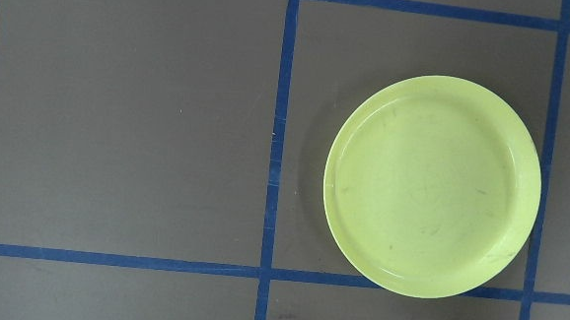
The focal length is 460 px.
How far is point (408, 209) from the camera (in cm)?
39.1
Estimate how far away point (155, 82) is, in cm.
37.3
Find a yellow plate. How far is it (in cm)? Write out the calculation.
Position in the image: (432, 175)
Opposite edges: (431, 76), (431, 296)
Span in pixels = 296 - 76 = 220 px
True span: about 18.4 cm
Depth = focal length * true span / span in pixels = 460 * 18.4 / 220 = 38.5 cm
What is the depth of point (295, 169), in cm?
38.6
